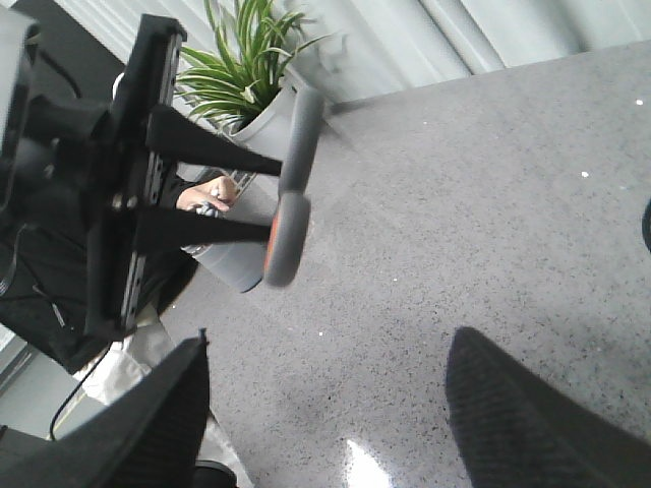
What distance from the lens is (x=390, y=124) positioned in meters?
0.887

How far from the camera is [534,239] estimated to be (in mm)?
472

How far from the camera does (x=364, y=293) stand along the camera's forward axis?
1.982ft

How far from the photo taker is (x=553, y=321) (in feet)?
1.315

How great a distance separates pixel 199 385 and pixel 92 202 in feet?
0.514

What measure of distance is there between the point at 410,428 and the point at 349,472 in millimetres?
70

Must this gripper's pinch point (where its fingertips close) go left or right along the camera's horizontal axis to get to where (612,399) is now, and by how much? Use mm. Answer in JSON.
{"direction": "right", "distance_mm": 187}

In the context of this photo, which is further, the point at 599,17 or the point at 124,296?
the point at 599,17

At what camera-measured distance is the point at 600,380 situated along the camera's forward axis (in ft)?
1.137

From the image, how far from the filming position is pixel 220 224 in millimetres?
239

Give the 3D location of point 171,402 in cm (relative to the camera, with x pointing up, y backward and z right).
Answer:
(-2.9, -8.8, -2.8)

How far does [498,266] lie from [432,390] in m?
0.135

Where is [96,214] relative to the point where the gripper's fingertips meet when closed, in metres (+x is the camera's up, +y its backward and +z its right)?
(0.041, -0.116, -0.109)

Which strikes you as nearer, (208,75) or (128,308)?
(128,308)

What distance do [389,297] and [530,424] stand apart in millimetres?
496

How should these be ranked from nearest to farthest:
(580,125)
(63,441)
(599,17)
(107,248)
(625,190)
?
1. (63,441)
2. (107,248)
3. (625,190)
4. (580,125)
5. (599,17)

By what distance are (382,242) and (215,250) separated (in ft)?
0.902

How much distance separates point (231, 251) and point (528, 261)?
46.7 cm

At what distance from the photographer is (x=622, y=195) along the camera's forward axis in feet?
1.435

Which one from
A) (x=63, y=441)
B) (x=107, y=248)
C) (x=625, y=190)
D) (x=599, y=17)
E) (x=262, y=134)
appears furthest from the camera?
(x=262, y=134)

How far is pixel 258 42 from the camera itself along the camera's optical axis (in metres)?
0.940

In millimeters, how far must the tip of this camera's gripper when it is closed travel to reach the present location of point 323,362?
469

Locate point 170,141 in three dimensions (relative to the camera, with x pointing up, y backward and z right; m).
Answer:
(0.043, -0.233, -0.074)

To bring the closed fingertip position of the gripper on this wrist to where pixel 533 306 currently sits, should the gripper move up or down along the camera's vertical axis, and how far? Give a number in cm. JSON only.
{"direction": "down", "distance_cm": 3.0}

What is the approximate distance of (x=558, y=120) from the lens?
0.566m

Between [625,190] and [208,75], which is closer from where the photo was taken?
[625,190]

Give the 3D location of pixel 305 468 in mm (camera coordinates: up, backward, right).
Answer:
(-227, -485, -23)
